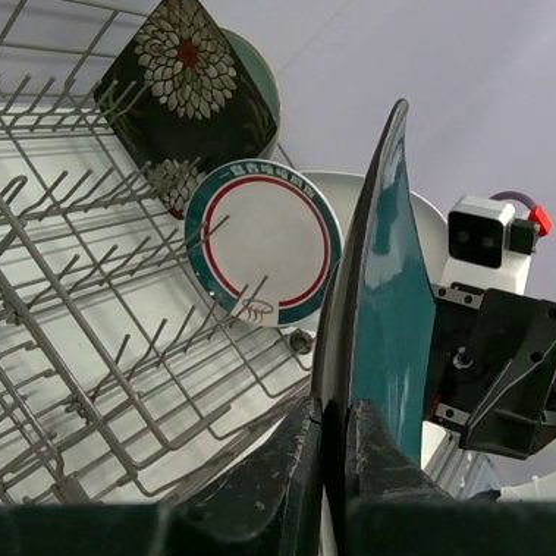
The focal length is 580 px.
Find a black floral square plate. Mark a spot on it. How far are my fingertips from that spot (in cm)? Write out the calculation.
Where the fingertips would meet: pixel (339, 409), depth ≈ 14.9 cm
Black floral square plate: pixel (187, 110), depth ≈ 66.6 cm
Ahead = object depth - fingertip depth = 66.6 - 14.9 = 51.7 cm
Right of the fingertips ≈ -19.5 cm
Down from the fingertips ≈ -28.8 cm
Straight-line distance = √(ahead² + right² + down²) = √(51.7² + (-19.5)² + (-28.8)²) = 62.3 cm
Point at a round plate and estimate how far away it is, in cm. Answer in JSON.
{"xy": [261, 228], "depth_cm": 68.7}
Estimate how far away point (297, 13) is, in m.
0.881
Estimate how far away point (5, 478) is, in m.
0.476
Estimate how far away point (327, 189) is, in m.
0.703
